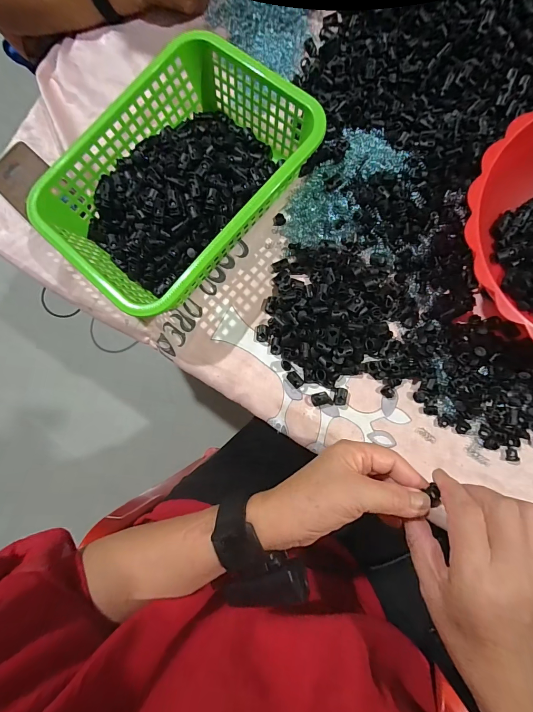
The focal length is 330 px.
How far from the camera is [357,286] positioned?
381mm

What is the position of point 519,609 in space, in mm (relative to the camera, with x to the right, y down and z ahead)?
(158, 158, 204)

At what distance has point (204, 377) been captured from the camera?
393mm

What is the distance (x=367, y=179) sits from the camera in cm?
37.9

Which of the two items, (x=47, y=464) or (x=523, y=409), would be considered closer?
(x=523, y=409)

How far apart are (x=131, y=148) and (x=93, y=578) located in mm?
462

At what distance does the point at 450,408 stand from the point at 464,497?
0.13m

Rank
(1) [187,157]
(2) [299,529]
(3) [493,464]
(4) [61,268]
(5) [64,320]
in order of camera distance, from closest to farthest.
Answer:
(2) [299,529] < (3) [493,464] < (1) [187,157] < (4) [61,268] < (5) [64,320]

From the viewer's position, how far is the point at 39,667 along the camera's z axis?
0.609 feet

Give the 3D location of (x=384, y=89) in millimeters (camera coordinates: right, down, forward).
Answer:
(145, -326, 401)

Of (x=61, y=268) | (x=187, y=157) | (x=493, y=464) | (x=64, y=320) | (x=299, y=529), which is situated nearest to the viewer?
(x=299, y=529)

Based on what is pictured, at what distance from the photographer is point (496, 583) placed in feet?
0.67

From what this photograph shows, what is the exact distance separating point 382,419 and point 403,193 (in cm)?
25.1

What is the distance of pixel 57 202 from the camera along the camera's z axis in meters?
0.39

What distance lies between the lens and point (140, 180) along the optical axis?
384 mm

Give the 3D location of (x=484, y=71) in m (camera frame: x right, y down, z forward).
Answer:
(0.249, -0.324, 0.374)

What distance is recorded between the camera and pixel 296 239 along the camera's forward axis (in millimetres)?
398

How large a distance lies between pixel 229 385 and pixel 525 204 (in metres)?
0.38

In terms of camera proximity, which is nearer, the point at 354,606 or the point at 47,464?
the point at 354,606

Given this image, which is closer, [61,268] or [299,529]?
[299,529]

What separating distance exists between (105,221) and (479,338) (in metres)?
0.46

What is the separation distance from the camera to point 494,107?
1.250ft

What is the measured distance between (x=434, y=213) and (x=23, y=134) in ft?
1.88
